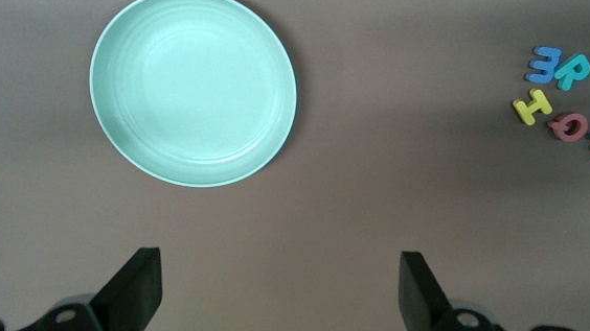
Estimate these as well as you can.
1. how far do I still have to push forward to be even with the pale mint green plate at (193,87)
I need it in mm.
I'd say 255 millimeters.
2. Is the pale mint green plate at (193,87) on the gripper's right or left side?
Left, as far as I can tell.
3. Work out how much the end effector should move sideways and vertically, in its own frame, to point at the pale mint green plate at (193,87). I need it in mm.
The gripper should go 106 millimeters to the left and 72 millimeters up.
